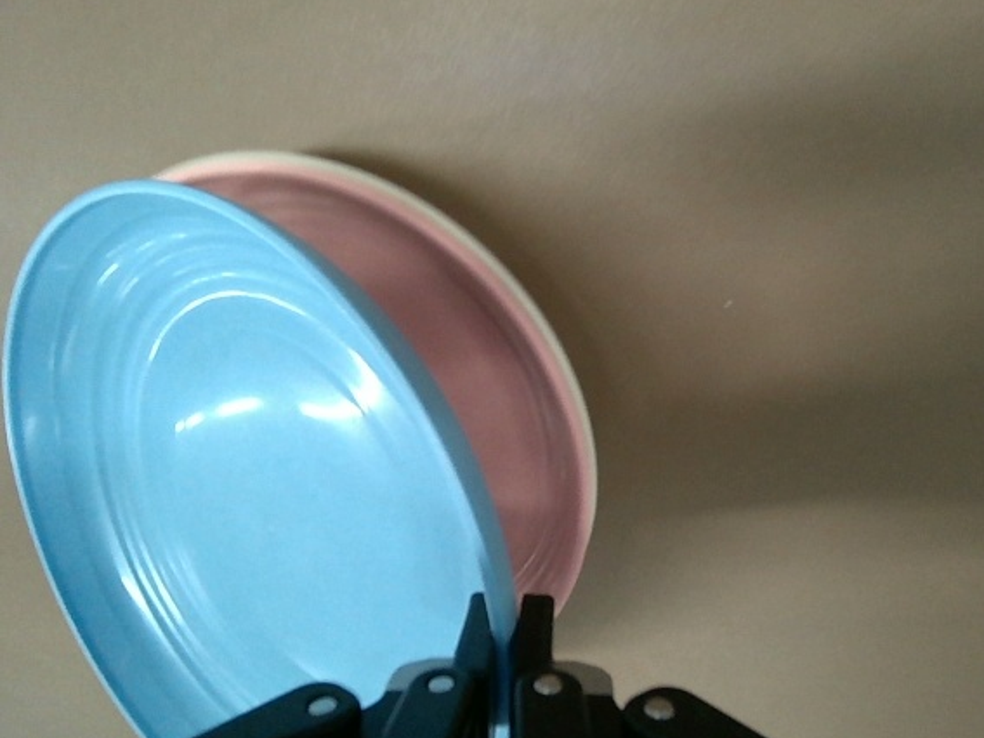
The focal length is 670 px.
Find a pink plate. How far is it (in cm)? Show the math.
Position in the image: (472, 323)
Opposite edges: (272, 153), (590, 522)
Apparent span = √((590 − 272)² + (522 − 153)²) = 487 px
Physical span ≈ 15.2 cm
Depth = focal length × physical span / apparent span = 670 × 15.2 / 487 = 20.9 cm
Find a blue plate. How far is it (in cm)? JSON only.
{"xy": [252, 488], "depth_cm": 19.0}
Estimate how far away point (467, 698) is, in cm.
11.5
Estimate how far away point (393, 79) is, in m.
0.193
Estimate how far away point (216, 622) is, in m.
0.208
